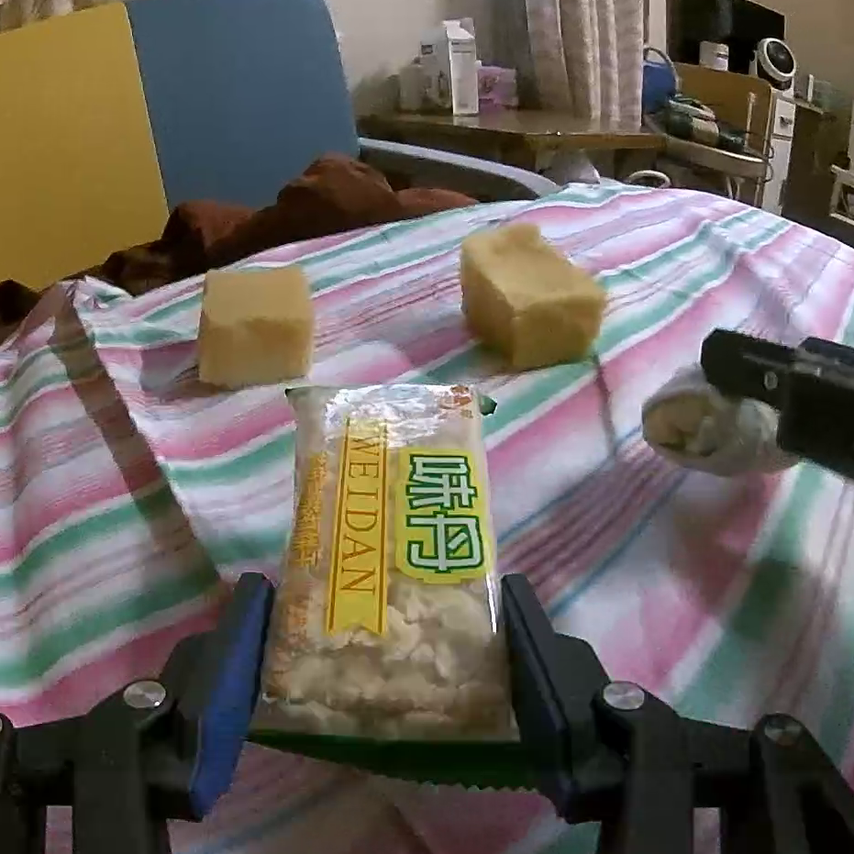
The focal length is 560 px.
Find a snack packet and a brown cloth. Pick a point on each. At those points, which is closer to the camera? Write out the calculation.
Snack packet: at (382, 642), depth ≈ 10.2 cm
Brown cloth: at (340, 194), depth ≈ 47.4 cm
Compare the depths: 10.2 < 47.4
Answer: snack packet
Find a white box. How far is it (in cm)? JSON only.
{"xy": [448, 49], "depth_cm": 103.1}
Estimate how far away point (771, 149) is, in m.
1.553
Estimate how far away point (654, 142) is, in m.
1.049
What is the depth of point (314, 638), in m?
0.103
